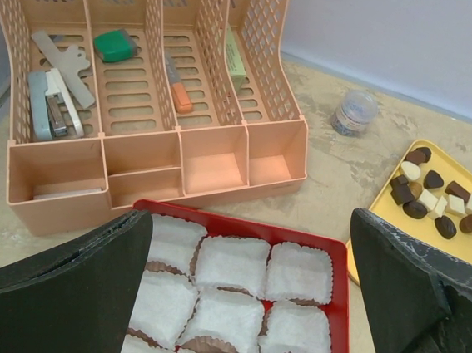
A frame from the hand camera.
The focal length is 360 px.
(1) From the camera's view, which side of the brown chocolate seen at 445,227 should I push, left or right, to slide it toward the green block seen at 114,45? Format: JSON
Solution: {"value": "right"}
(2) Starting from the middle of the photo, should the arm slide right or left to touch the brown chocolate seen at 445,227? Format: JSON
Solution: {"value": "right"}
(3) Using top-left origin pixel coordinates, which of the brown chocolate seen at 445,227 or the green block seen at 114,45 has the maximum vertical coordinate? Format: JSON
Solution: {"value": "the brown chocolate"}
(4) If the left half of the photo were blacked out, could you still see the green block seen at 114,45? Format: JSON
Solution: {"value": "no"}
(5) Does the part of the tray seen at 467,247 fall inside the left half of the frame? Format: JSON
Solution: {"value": "no"}
